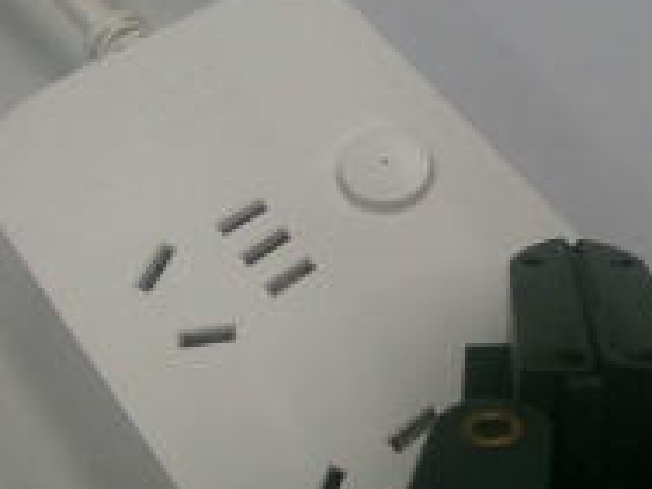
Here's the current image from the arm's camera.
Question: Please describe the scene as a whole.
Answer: A white power strip with slotted sockets and a round button lies on a plain, pale grey surface, with its cable leaving at the upper left. A dark gripper reaches into view at the lower right and covers part of the strip. The image is slightly blurry and dimly lit.

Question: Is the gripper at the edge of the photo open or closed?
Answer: The gripper appears to be closed, as its two dark fingers are side by side with almost no gap between them.

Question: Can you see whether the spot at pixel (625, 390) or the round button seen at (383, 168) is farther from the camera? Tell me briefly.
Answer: The round button seen at (383, 168) is the more distant one.

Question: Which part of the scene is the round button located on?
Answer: On the white power strip.

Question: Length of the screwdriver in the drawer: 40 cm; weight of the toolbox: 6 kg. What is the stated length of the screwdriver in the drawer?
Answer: 40 cm.

